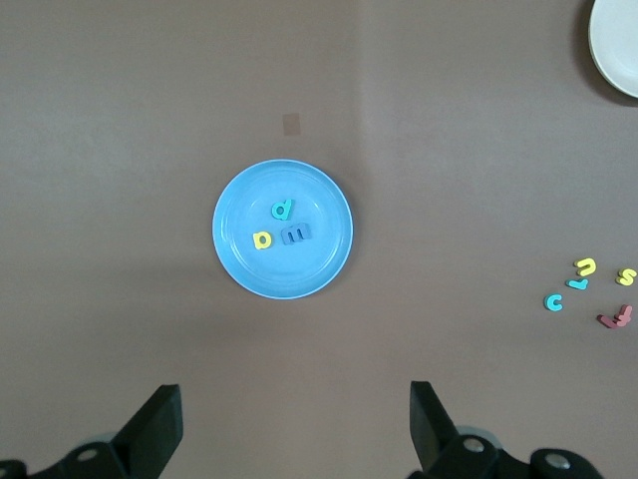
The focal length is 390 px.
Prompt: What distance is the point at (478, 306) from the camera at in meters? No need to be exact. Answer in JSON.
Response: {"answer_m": 0.58}

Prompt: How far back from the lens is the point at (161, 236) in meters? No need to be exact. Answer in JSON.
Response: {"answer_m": 0.57}

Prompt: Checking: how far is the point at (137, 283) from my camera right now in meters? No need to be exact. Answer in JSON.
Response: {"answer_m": 0.58}

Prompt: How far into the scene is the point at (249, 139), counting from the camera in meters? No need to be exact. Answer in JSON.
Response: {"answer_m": 0.55}

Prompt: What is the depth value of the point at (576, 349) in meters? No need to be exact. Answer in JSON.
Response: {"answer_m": 0.58}

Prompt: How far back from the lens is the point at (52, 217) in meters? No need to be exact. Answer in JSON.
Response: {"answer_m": 0.58}

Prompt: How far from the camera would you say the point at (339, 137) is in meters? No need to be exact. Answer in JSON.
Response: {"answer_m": 0.55}

